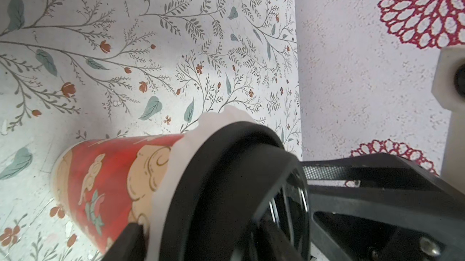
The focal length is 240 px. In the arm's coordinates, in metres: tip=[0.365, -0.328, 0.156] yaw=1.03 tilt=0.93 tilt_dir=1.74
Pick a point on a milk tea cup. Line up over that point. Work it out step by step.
Milk tea cup: pixel (108, 182)
Going straight down, the gripper lands at: (73, 173)
Error right in the image ≈ -0.014 m, ignoring height (the point only appears right of the landing spot because of the viewpoint)
Error up in the image ≈ 0.012 m, ignoring height (the point only appears below the landing spot because of the viewpoint)
Image right, in the arm's axes = (cos(yaw), sin(yaw)) = (cos(1.03), sin(1.03)) = (0.515, 0.857)
Image up, in the arm's axes = (-sin(yaw), cos(yaw)) = (-0.857, 0.515)
Move = error right * image right + error up * image up = -0.014 * (0.515, 0.857) + 0.012 * (-0.857, 0.515) = (-0.017, -0.006) m
Goal = tip + move = (0.365, -0.328) + (-0.017, -0.006) = (0.348, -0.334) m
Length of the move = sqrt((-0.017)^2 + (-0.006)^2) = 0.018 m
Lined up before moving (within 0.02 m)? 0.018 < 0.02, so yes
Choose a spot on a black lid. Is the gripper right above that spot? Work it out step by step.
Black lid: pixel (213, 182)
Going straight down, the gripper lands at: (73, 173)
Error right in the image ≈ -0.004 m
Error up in the image ≈ 0.021 m, ignoring height (the point only appears below the landing spot because of the viewpoint)
Image right, in the arm's axes = (cos(yaw), sin(yaw)) = (cos(1.03), sin(1.03)) = (0.515, 0.857)
Image up, in the arm's axes = (-sin(yaw), cos(yaw)) = (-0.857, 0.515)
Move = error right * image right + error up * image up = -0.004 * (0.515, 0.857) + 0.021 * (-0.857, 0.515) = (-0.020, 0.007) m
Goal = tip + move = (0.365, -0.328) + (-0.020, 0.007) = (0.345, -0.321) m
Length of the move = sqrt((-0.020)^2 + 0.007^2) = 0.021 m
Lined up (within 0.02 m)? 0.021 >= 0.02, so no
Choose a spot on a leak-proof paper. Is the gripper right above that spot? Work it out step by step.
Leak-proof paper: pixel (188, 147)
Going straight down, the gripper lands at: (73, 173)
Error right in the image ≈ -0.006 m, ignoring height (the point only appears right of the landing spot because of the viewpoint)
Error up in the image ≈ 0.031 m
Image right, in the arm's axes = (cos(yaw), sin(yaw)) = (cos(1.03), sin(1.03)) = (0.515, 0.857)
Image up, in the arm's axes = (-sin(yaw), cos(yaw)) = (-0.857, 0.515)
Move = error right * image right + error up * image up = -0.006 * (0.515, 0.857) + 0.031 * (-0.857, 0.515) = (-0.030, 0.011) m
Goal = tip + move = (0.365, -0.328) + (-0.030, 0.011) = (0.335, -0.317) m
Length of the move = sqrt((-0.030)^2 + 0.011^2) = 0.032 m
Lined up (within 0.02 m)? 0.032 >= 0.02, so no
